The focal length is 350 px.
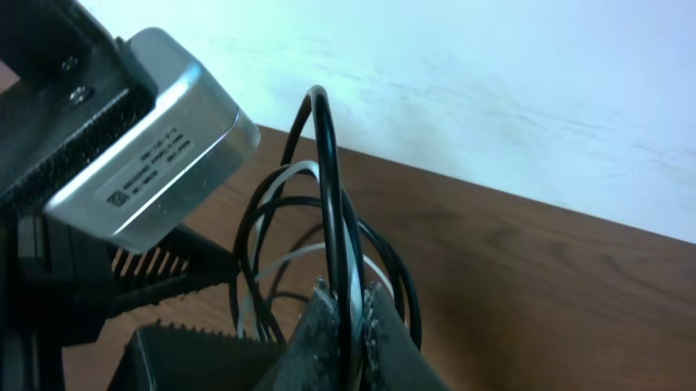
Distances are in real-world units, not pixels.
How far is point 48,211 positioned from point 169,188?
0.02 metres

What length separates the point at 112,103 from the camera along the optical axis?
0.07 m

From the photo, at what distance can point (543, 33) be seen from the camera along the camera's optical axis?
0.36m

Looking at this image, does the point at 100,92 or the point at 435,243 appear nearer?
the point at 100,92

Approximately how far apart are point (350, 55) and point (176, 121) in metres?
0.41

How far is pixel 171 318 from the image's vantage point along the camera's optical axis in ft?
1.36

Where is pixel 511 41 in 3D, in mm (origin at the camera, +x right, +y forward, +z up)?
(181, 380, 165)

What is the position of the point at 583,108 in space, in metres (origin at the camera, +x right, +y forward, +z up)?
(0.283, 0.415, 0.102)

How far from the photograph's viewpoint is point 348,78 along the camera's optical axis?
1.565 feet

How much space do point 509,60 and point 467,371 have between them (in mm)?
360

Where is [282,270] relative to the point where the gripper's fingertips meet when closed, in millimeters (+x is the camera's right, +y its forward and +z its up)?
(-81, 363, -65)

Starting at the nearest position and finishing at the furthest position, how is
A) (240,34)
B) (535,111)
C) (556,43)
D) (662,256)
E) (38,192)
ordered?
(38,192), (556,43), (535,111), (240,34), (662,256)

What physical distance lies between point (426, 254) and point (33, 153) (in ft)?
1.51

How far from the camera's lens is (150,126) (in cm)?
7.4

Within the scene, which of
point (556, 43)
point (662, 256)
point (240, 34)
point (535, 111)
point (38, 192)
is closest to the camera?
point (38, 192)

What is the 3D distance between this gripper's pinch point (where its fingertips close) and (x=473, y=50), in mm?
392

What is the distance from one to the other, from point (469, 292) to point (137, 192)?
1.485ft

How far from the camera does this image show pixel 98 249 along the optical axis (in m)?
0.11

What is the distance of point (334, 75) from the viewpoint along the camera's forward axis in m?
0.48

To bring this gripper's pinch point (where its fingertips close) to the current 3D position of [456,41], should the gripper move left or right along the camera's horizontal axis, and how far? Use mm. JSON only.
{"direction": "right", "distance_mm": 126}

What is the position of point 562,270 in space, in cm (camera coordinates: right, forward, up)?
(30.4, 48.7, -10.7)

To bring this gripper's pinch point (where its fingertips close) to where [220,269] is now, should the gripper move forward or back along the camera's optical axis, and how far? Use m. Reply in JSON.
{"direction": "forward", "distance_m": 0.078}

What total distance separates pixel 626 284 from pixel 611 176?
0.15m

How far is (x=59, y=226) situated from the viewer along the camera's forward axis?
0.360 feet

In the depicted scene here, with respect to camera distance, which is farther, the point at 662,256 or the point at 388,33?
the point at 662,256

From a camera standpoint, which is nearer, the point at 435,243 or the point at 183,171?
the point at 183,171

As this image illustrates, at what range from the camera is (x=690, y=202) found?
0.47m
